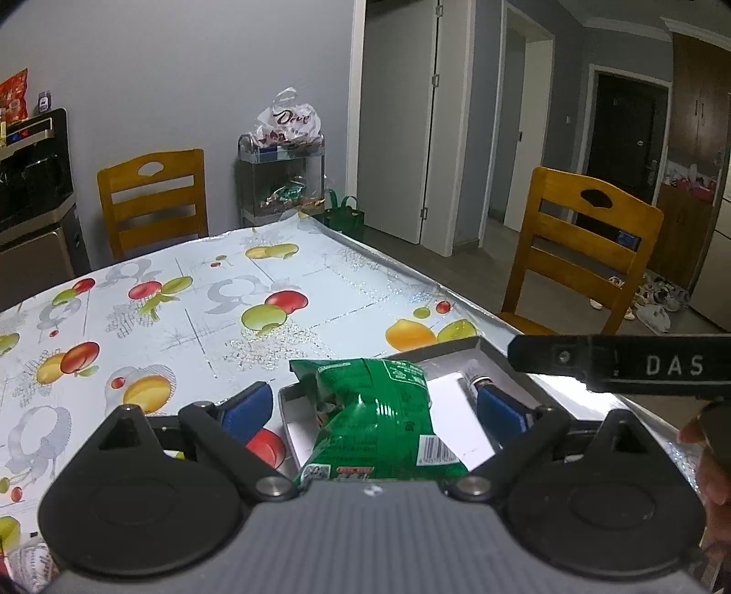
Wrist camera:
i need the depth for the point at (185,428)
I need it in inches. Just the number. 3.3
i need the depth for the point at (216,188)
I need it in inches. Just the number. 50.9
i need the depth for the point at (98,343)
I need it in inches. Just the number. 12.5
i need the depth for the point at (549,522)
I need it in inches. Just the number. 1.7
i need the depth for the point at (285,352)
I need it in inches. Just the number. 13.3
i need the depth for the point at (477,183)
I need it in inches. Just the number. 93.0
